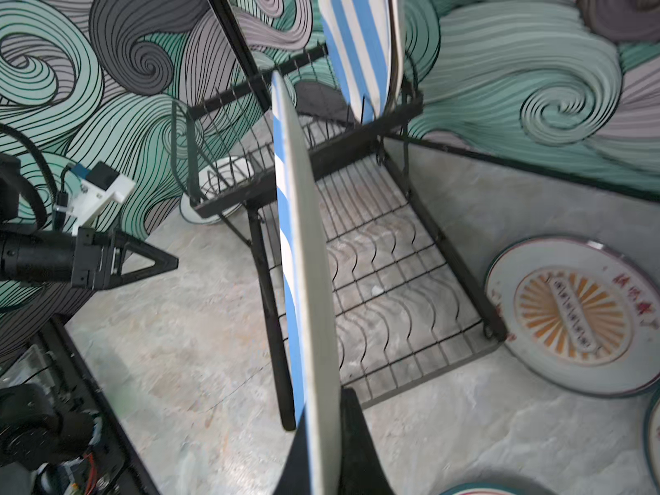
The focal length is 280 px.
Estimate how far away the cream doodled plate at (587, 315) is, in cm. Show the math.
Physical size ≈ 18.7 cm
Edges: (543, 376), (620, 255)
Size in pixels = sqrt((620 - 543)^2 + (376 - 255)^2) = 143 px
Distance = focal length * physical size / size in pixels = 280 * 18.7 / 143 = 36.6 cm
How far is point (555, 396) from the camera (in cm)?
33.0
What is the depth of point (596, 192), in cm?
43.9
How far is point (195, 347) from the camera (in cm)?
49.1
